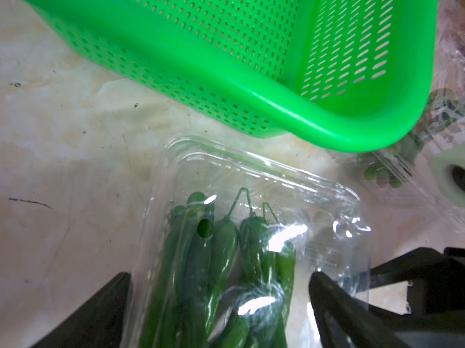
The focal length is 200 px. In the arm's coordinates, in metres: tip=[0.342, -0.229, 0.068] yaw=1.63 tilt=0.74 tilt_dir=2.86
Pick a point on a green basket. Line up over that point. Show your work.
Green basket: pixel (316, 69)
Spot straight below the gripper: (196, 259)
Gap right in the picture ≈ 0.098 m
Gap up in the picture ≈ 0.148 m
Picture right, in the arm's axes = (cos(yaw), sin(yaw)) = (cos(1.63), sin(1.63)) = (-0.059, 0.998)
Picture up, in the arm's axes = (-sin(yaw), cos(yaw)) = (-0.998, -0.059)
Move = gap right · picture right + gap up · picture up = 0.098 · (-0.059, 0.998) + 0.148 · (-0.998, -0.059) = (-0.153, 0.089) m
New position = tip + move = (0.342, -0.229) + (-0.153, 0.089) = (0.189, -0.140) m
Length of the move = √((-0.153)² + 0.089²) = 0.177 m
Lined up before moving (within 0.02 m)? 0.177 ≥ 0.02, so no
